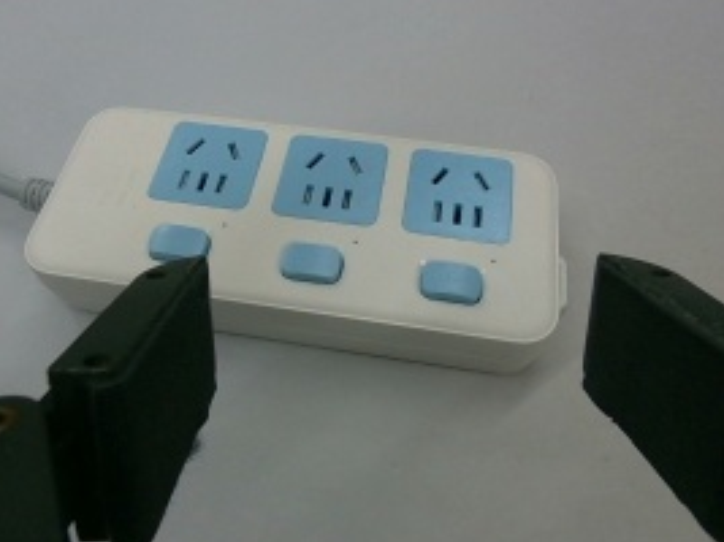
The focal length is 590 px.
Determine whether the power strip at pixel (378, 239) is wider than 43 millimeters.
yes
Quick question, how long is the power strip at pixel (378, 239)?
166 millimeters
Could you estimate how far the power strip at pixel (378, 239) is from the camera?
183 millimeters
